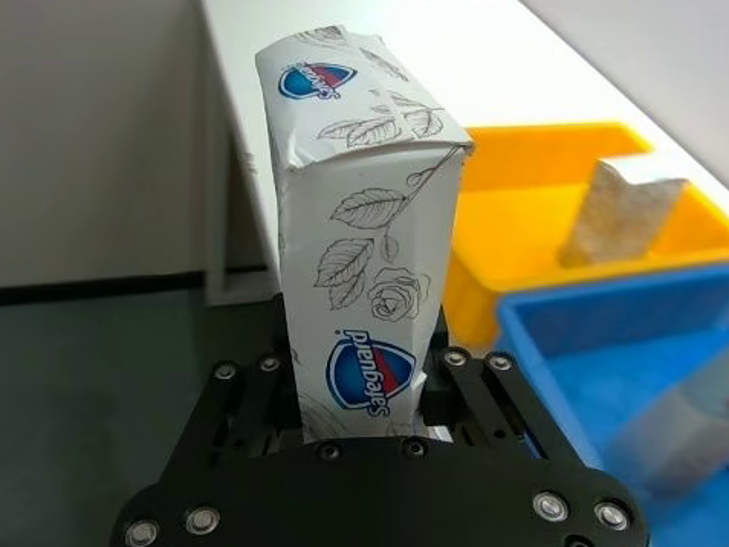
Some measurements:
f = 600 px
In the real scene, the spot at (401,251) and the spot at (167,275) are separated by 119.1 centimetres, point to point.
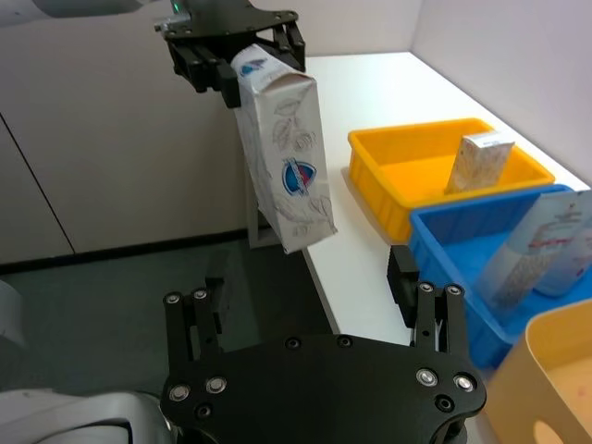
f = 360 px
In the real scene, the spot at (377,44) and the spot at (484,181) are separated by 65.3 centimetres, point to point.
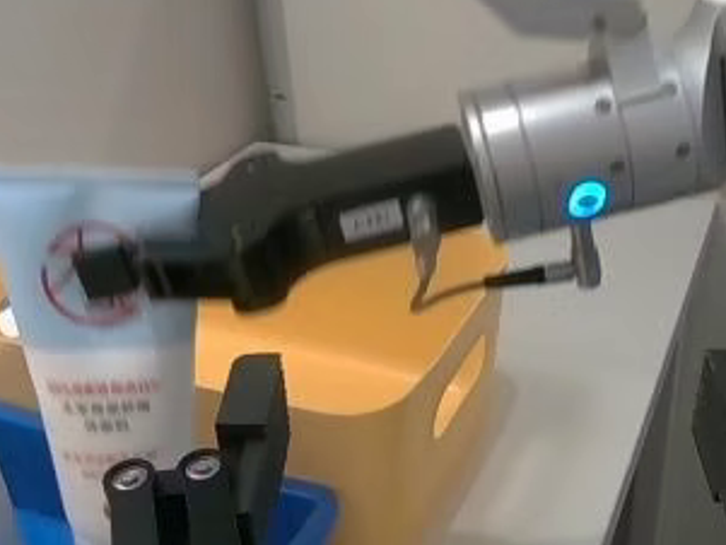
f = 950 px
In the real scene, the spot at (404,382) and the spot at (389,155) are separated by 30.7 centimetres, point to point.
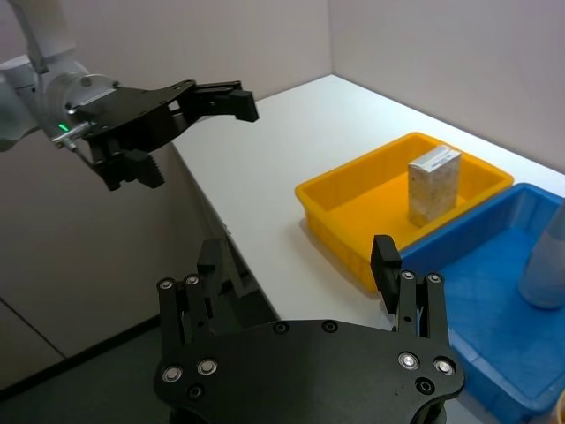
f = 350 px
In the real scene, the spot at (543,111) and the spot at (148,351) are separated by 120.6 centimetres, point to point.
